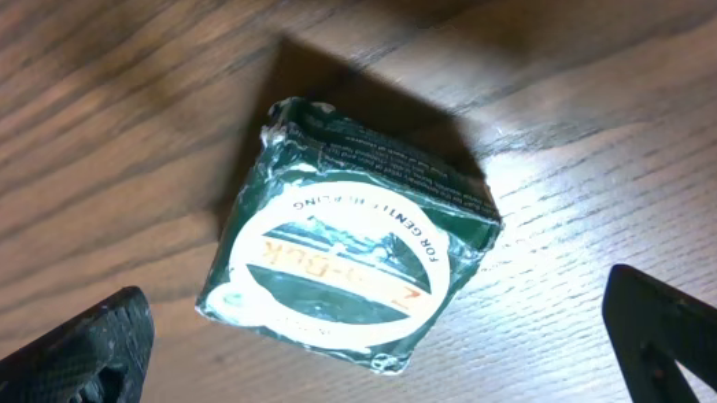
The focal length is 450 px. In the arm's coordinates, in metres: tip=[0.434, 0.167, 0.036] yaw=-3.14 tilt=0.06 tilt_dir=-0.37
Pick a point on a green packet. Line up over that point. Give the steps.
Green packet: pixel (362, 229)
Spot straight below the gripper: (369, 267)
Gap right in the image ≈ -0.002 m
Gap up in the image ≈ 0.011 m
Image right, in the arm's axes = (cos(yaw), sin(yaw)) = (cos(-3.14), sin(-3.14)) = (-1.000, -0.002)
Image up, in the arm's axes = (-sin(yaw), cos(yaw)) = (0.002, -1.000)
Move = gap right · image right + gap up · image up = -0.002 · (-1.000, -0.002) + 0.011 · (0.002, -1.000) = (0.002, -0.011) m
Goal = tip + move = (0.434, 0.167) + (0.002, -0.011) = (0.436, 0.156) m
Length of the move = √(0.002² + (-0.011)²) = 0.011 m
Lined up already (within 0.02 m)? 0.011 < 0.02, so yes
